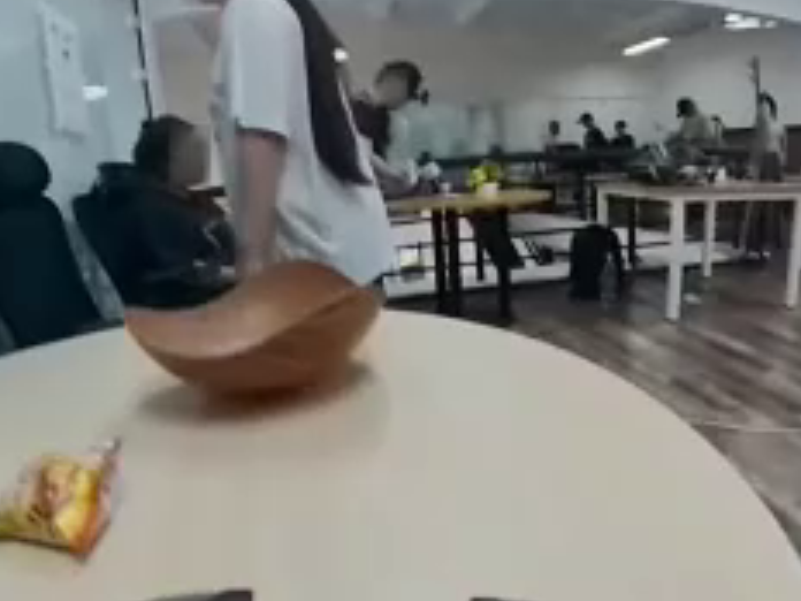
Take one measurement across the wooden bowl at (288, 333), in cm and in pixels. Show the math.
Actual size ≈ 18.1 cm
Edge pixels: (164, 365), (382, 297)
Size in the image = √((382 - 164)² + (365 - 297)²) = 228 px
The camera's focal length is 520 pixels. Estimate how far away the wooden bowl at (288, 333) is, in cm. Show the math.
Distance = focal length · actual size / size in the image = 520 · 18.1 / 228 = 41.3 cm
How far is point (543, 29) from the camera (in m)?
3.690
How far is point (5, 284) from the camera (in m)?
1.019
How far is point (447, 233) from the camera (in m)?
3.059
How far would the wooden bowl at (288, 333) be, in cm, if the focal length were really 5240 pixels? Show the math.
Distance = focal length · actual size / size in the image = 5240 · 18.1 / 228 = 416.0 cm
